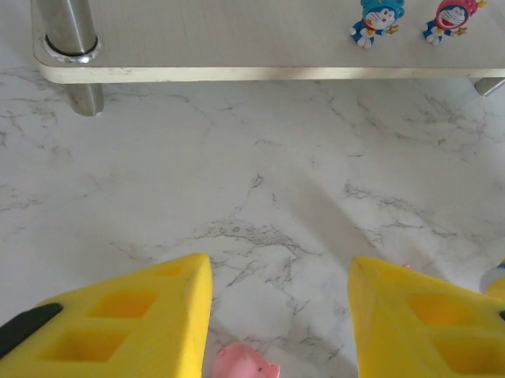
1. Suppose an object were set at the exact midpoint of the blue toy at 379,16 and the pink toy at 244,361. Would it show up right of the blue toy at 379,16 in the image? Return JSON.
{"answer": "no"}
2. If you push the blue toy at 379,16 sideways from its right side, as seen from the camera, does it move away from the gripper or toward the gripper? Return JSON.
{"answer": "toward the gripper"}
